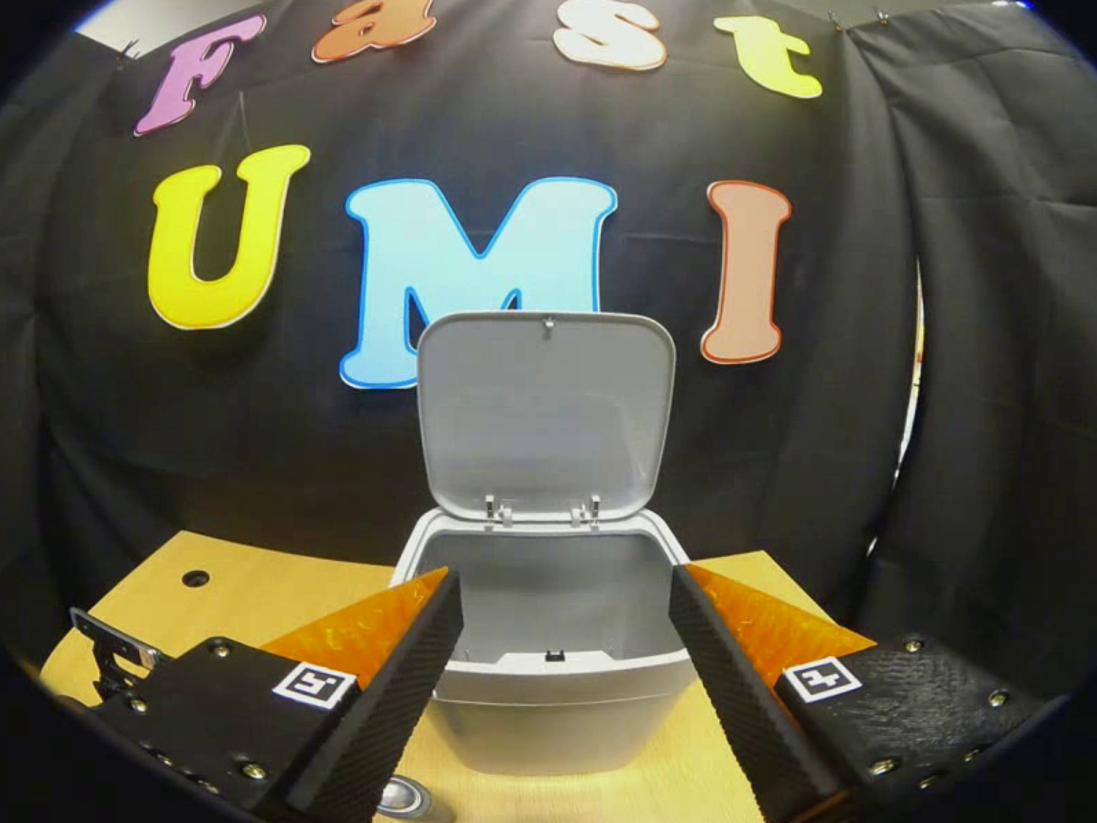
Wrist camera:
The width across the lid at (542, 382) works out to 18.3cm.
